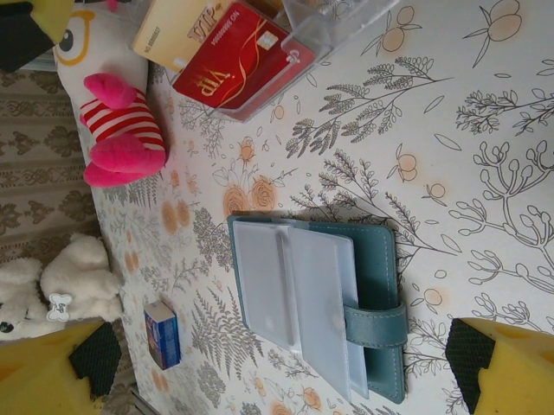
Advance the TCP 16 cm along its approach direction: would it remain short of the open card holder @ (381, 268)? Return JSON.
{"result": false}

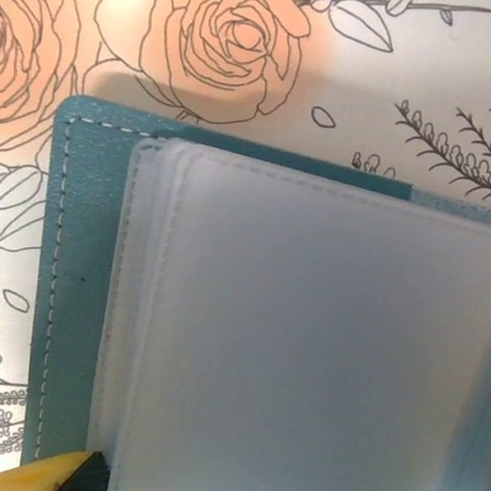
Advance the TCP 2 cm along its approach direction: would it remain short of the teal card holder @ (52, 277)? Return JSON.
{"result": false}

